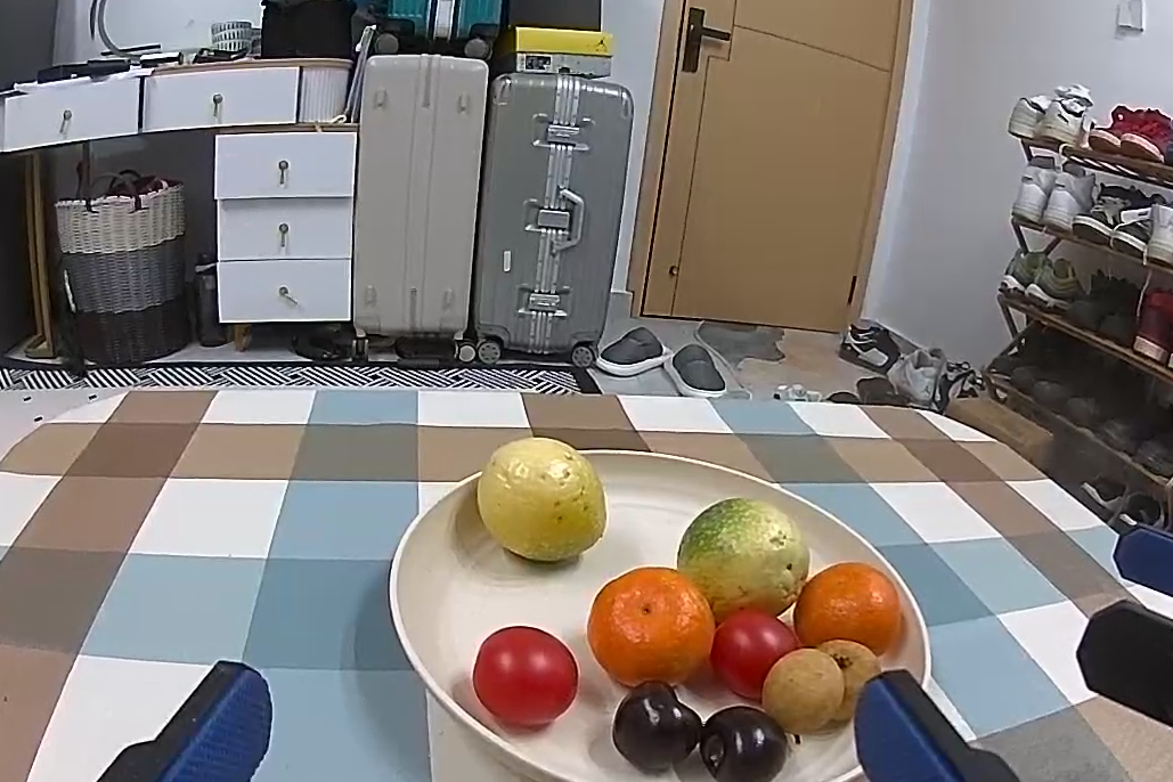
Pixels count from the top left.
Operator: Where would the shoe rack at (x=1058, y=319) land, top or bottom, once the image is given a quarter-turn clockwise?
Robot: bottom
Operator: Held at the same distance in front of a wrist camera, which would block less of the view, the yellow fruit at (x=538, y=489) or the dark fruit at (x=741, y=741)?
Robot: the dark fruit
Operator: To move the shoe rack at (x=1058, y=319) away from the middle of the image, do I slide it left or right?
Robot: right
